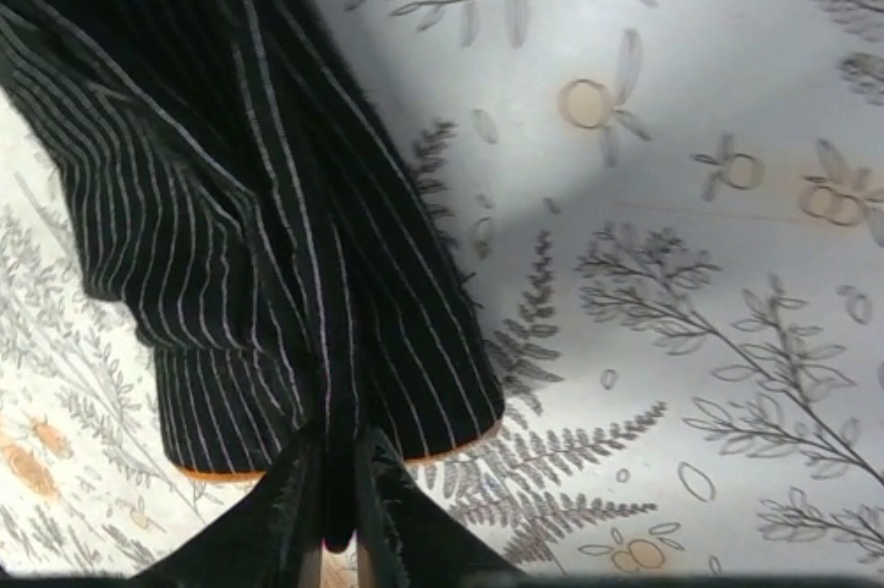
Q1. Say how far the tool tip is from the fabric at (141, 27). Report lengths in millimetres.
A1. About 102 mm.

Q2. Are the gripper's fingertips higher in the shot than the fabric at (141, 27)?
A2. No.

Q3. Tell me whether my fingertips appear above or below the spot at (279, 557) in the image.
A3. Above.

